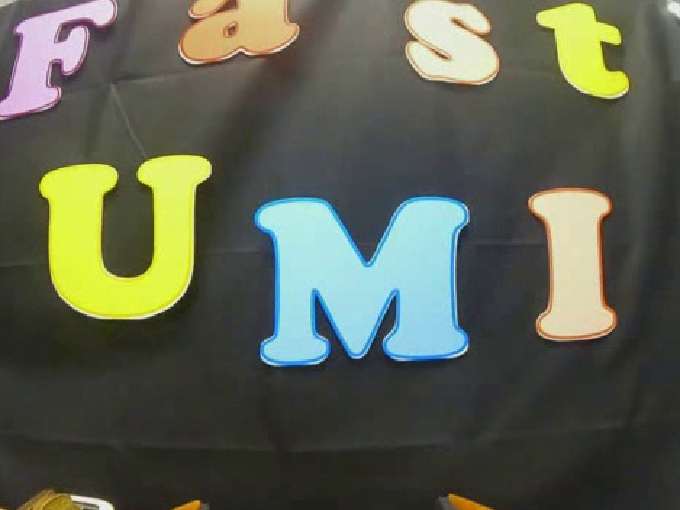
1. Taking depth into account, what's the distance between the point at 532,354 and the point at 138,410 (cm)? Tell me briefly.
I get 68.1 centimetres.
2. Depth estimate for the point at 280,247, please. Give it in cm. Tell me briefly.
74.4 centimetres from the camera.
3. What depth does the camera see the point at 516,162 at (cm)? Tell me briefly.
Its depth is about 75.9 centimetres.
